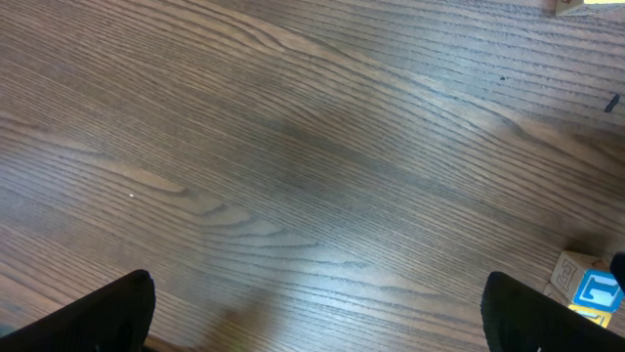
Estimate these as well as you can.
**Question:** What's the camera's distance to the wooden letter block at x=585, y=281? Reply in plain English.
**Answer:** From the viewpoint of this photo, the wooden letter block at x=585, y=281 is 23.1 cm away.

